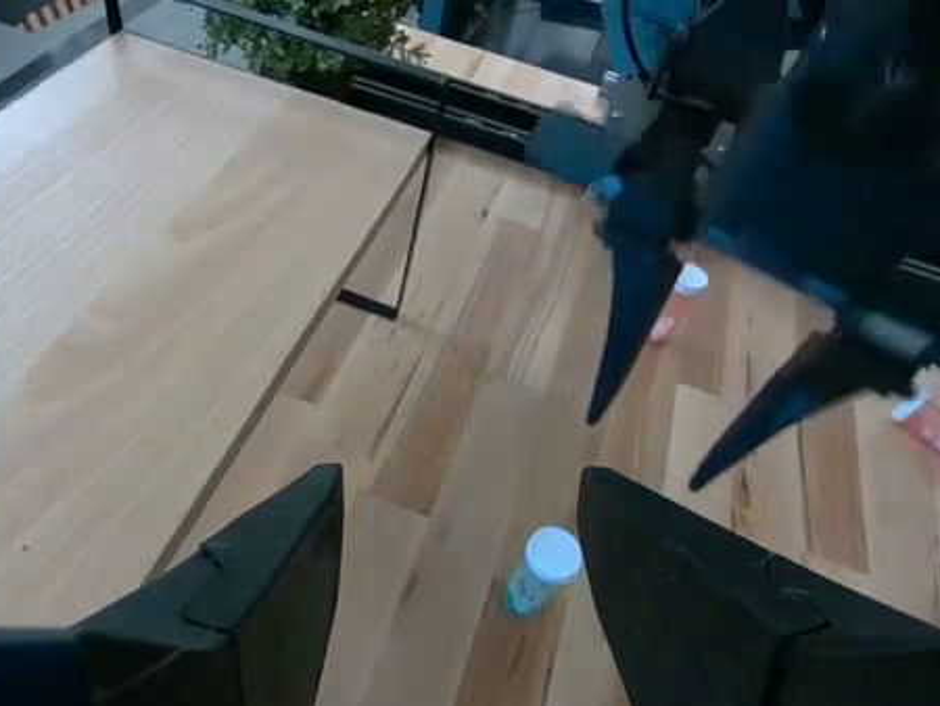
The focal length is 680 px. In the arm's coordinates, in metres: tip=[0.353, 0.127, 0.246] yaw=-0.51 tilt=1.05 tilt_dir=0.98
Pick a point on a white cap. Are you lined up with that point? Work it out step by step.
White cap: pixel (554, 554)
Spot straight below the gripper: (397, 695)
Error right in the image ≈ 0.083 m
Error up in the image ≈ 0.088 m
Image right, in the arm's axes = (cos(yaw), sin(yaw)) = (cos(-0.51), sin(-0.51)) = (0.873, -0.488)
Image up, in the arm's axes = (-sin(yaw), cos(yaw)) = (0.488, 0.873)
Move = error right · image right + error up · image up = 0.083 · (0.873, -0.488) + 0.088 · (0.488, 0.873) = (0.115, 0.036) m
New position = tip + move = (0.353, 0.127) + (0.115, 0.036) = (0.468, 0.163) m
Length of the move = √(0.115² + 0.036²) = 0.121 m
Lined up (within 0.02 m)? 0.121 ≥ 0.02, so no
